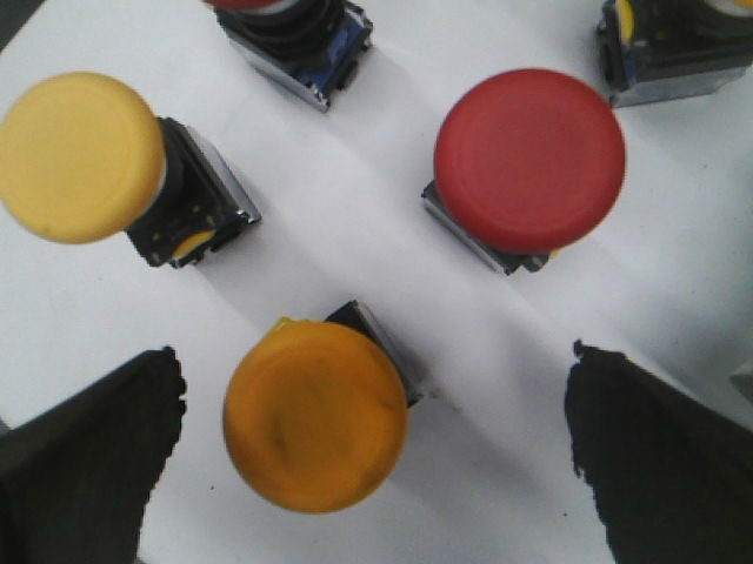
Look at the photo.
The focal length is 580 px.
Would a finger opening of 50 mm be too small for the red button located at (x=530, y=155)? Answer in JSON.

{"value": false}

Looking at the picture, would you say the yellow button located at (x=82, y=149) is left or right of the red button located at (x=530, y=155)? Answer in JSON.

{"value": "left"}

